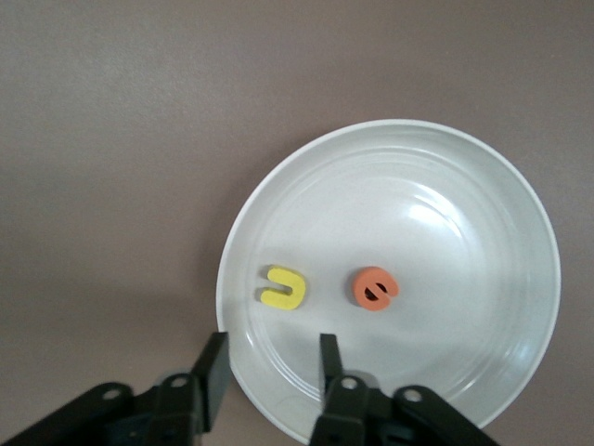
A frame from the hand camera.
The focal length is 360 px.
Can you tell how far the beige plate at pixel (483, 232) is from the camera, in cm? Approximately 21.8 centimetres
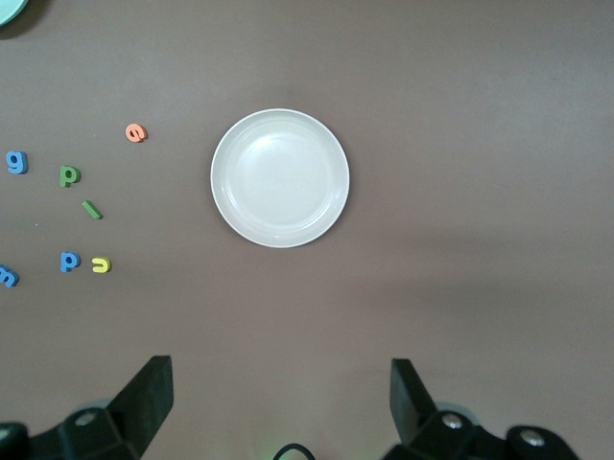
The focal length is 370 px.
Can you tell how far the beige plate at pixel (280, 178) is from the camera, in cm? Approximately 55.1 centimetres
